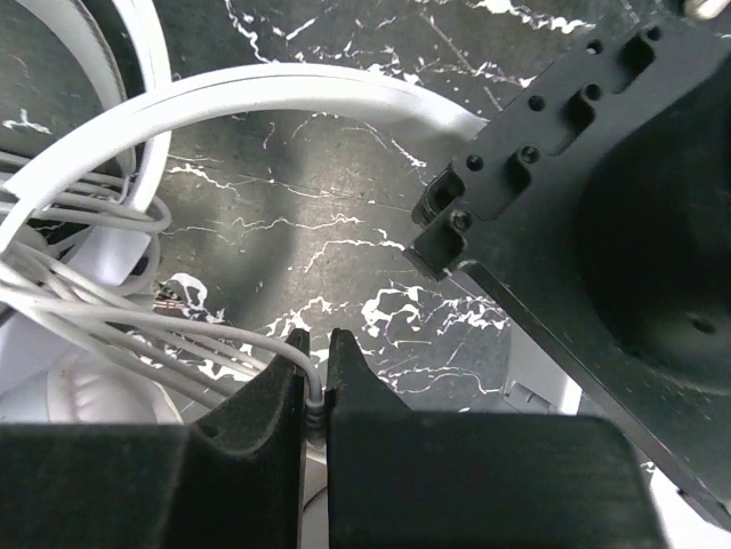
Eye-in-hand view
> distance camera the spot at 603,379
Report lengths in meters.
It's roughly 0.098 meters from the lens.
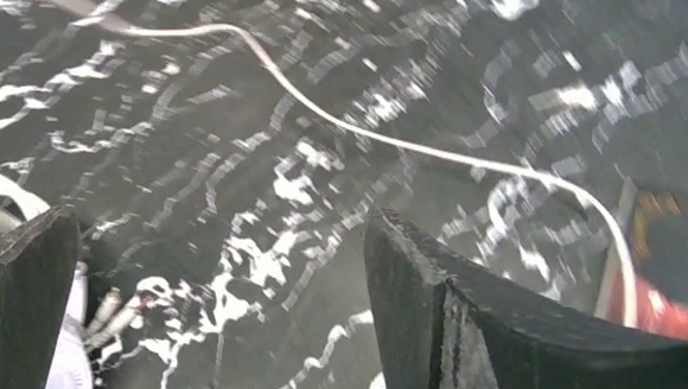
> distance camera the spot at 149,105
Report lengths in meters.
It's roughly 0.429 meters from the lens.
